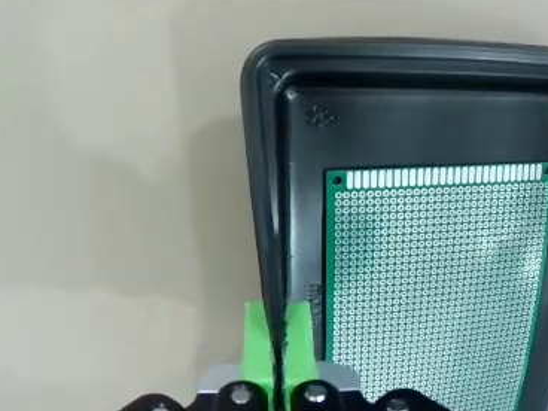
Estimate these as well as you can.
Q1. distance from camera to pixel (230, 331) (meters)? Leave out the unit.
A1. 0.177

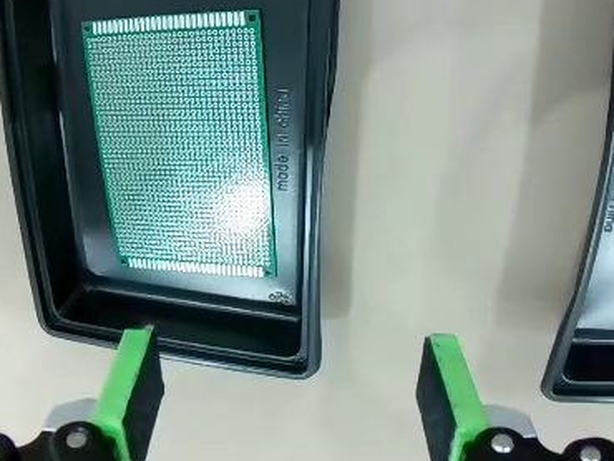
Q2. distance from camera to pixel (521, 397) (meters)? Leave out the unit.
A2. 0.283

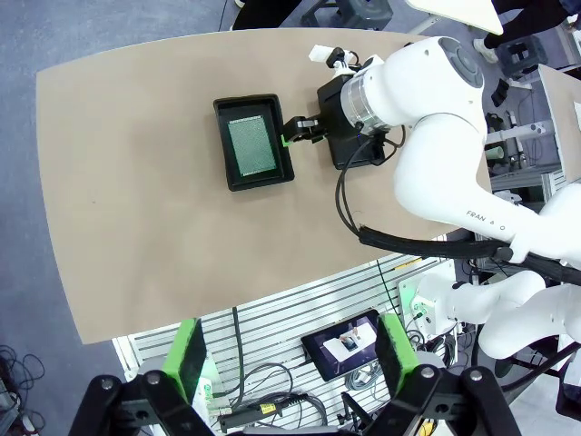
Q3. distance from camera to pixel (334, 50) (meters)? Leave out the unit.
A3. 0.455

